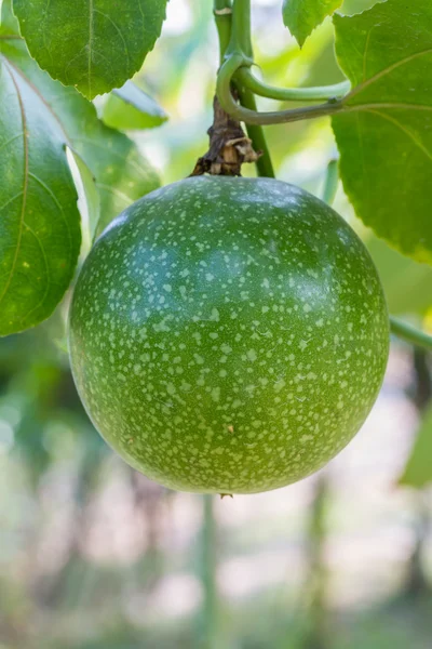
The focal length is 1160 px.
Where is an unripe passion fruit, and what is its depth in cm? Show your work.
Pixel: (229, 335)
Opposite edges: (99, 431), (356, 238)
Size in the image = sqrt((356 - 99)^2 + (431 - 238)^2) = 321 px
Actual size ≈ 6.1 cm
Depth = focal length * actual size / size in the image = 1160 * 6.1 / 321 = 22.0 cm
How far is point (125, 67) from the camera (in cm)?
21.2
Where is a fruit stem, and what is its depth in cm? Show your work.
Pixel: (256, 115)
Opposite edges: (217, 85), (342, 109)
Size in the image = sqrt((342 - 217)^2 + (109 - 85)^2) = 127 px
Actual size ≈ 2.5 cm
Depth = focal length * actual size / size in the image = 1160 * 2.5 / 127 = 22.8 cm
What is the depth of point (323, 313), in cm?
21.9
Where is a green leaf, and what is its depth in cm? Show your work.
Pixel: (132, 109)
Opposite edges: (104, 105), (166, 116)
Size in the image = sqrt((166 - 104)^2 + (116 - 105)^2) = 63 px
Actual size ≈ 1.6 cm
Depth = focal length * actual size / size in the image = 1160 * 1.6 / 63 = 29.5 cm
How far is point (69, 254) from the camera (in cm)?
24.7
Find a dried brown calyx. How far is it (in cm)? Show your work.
Pixel: (226, 146)
Opposite edges: (216, 97), (223, 174)
Size in the image = sqrt((223 - 216)^2 + (174 - 97)^2) = 77 px
Actual size ≈ 1.6 cm
Depth = focal length * actual size / size in the image = 1160 * 1.6 / 77 = 24.1 cm
